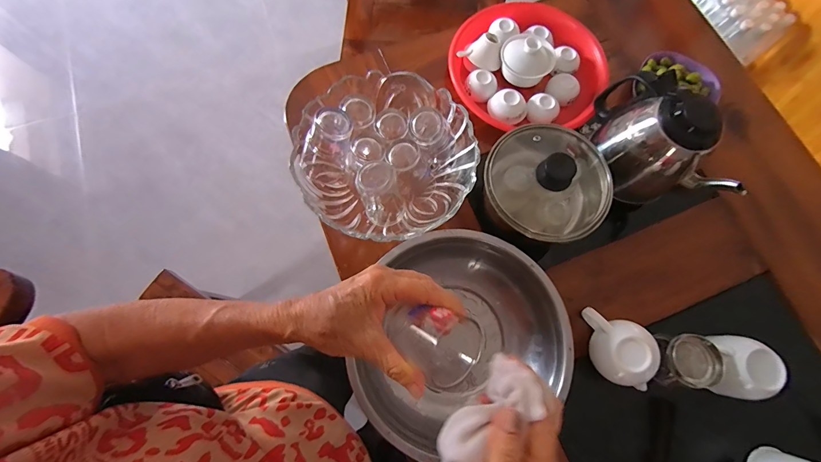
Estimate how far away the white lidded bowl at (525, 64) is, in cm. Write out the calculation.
Opposite edges: (500, 60), (556, 60)
Real size ≈ 8.7 cm
Size in the image = 556 - 500 = 56 px
Focal length ≈ 360 px
Distance = focal length * real size / size in the image = 360 * 8.7 / 56 = 55.9 cm
